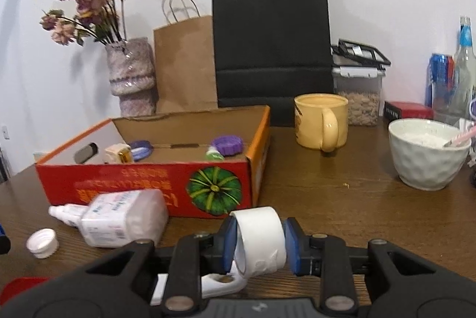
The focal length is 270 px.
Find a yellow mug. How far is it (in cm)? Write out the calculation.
Pixel: (321, 121)
Edges: (294, 122), (347, 122)
Size in the image = 347 - 294 = 53 px
Actual size ≈ 8.9 cm
Depth = focal length × actual size / size in the image = 270 × 8.9 / 53 = 45.3 cm
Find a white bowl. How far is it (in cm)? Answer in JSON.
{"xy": [427, 154], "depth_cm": 26.9}
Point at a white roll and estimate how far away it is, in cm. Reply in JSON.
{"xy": [260, 233], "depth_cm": 13.0}
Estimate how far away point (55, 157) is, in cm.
33.6
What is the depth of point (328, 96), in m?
0.491
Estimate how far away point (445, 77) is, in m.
0.494
